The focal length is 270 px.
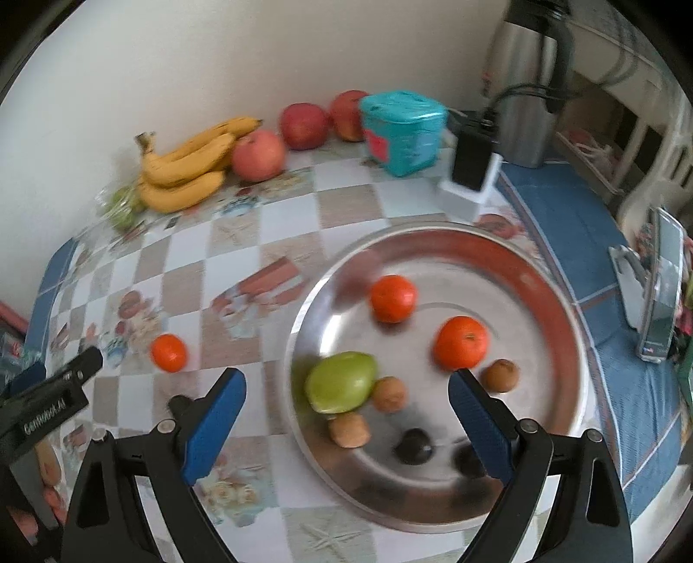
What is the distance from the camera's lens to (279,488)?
0.160 metres

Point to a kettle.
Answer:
(521, 59)

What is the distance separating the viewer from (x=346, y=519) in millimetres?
145

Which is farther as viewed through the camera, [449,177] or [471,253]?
[449,177]

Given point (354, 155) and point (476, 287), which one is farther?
point (354, 155)

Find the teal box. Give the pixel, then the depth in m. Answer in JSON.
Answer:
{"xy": [403, 130], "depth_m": 0.228}

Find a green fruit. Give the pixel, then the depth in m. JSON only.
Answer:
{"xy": [340, 383], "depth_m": 0.162}

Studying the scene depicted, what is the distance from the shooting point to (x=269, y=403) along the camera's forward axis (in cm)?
19.3

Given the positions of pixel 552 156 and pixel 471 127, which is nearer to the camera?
pixel 471 127

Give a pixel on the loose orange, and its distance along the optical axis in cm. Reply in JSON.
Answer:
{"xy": [169, 353], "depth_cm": 19.0}

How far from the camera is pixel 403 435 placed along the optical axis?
170 mm

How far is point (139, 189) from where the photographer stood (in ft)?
0.983

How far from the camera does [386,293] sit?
0.629ft

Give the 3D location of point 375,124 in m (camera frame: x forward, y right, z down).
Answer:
(0.241, 0.032, -0.188)

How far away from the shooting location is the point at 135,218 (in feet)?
1.114

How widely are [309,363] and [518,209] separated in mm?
279

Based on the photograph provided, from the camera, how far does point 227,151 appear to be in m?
0.297

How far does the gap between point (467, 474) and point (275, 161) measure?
1.208ft

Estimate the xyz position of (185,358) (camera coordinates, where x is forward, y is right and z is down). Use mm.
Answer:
(205, -145, 55)

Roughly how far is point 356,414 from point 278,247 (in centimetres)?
17.5

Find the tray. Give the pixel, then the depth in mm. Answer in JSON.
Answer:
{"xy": [542, 269], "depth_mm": 177}

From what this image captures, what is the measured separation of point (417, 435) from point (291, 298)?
15.2cm
